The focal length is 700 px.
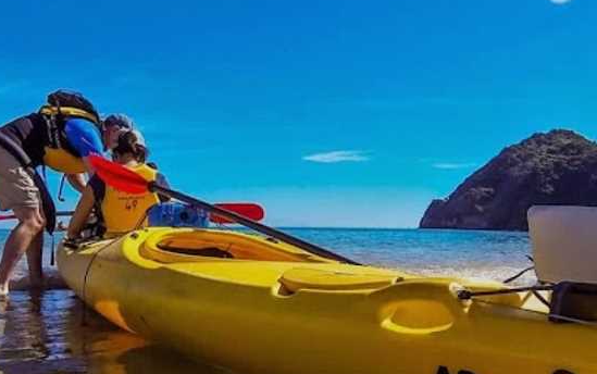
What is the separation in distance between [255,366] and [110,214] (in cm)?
266

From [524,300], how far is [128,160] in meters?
3.51

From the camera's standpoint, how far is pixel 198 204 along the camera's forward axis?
15.0ft

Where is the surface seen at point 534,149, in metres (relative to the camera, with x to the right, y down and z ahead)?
(24.00, -3.84, 72.17)

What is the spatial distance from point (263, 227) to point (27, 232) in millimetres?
2396

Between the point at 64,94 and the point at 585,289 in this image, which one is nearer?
the point at 585,289

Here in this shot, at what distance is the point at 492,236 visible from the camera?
39459 mm

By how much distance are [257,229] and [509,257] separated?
36.7 feet

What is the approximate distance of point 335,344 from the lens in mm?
2207

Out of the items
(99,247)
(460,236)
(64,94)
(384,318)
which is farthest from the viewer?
(460,236)

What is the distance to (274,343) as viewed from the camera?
2.43 meters

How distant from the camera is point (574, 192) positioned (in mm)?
57593

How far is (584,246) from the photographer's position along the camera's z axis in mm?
1714

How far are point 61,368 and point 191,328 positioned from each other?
83 centimetres

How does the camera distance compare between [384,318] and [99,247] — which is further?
[99,247]

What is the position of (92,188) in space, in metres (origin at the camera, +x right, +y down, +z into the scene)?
(-1.45, 0.01, 4.95)

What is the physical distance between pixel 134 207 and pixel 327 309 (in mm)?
3002

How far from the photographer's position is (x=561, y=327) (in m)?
1.76

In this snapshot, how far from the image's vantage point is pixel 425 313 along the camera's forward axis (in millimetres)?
2093

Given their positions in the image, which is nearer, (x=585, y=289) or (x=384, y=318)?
(x=585, y=289)

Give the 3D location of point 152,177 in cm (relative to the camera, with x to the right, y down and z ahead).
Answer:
(-98, -6, 473)

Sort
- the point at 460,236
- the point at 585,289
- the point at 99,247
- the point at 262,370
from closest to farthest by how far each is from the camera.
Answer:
the point at 585,289
the point at 262,370
the point at 99,247
the point at 460,236

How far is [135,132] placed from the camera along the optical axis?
16.8 ft
